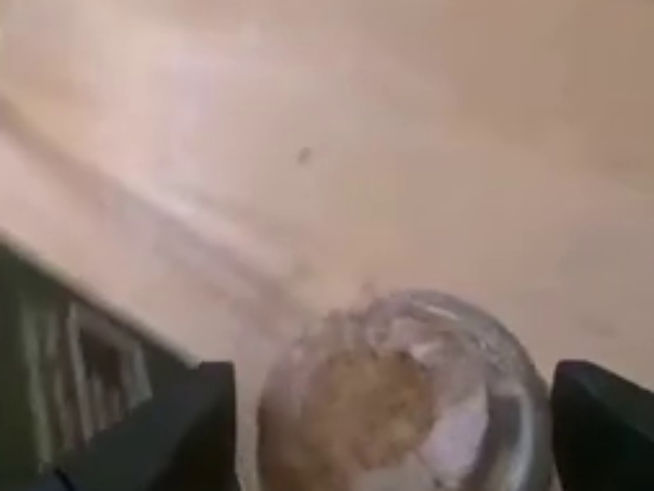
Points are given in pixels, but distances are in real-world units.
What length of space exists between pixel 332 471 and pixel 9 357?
0.050 metres

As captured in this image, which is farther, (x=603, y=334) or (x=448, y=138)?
(x=448, y=138)

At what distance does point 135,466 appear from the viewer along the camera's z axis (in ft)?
0.242

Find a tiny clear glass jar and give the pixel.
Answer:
(394, 435)

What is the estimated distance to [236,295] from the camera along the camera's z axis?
193 millimetres

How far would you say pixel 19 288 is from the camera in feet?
0.423

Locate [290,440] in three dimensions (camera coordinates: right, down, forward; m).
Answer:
(-0.004, 0.024, 0.103)

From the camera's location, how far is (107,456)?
0.249ft

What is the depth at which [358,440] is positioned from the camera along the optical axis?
3.92 inches

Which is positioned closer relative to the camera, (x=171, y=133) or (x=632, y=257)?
(x=632, y=257)

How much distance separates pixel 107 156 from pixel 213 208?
0.045 metres

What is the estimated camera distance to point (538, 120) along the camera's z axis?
18.2 centimetres

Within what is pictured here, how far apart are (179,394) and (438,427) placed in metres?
0.030

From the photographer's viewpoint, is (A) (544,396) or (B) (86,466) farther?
(A) (544,396)

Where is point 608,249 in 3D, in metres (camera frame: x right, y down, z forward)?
(0.054, 0.001, 0.161)

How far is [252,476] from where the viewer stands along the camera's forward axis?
170 mm

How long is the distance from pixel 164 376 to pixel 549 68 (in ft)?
0.349

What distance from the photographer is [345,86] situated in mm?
210
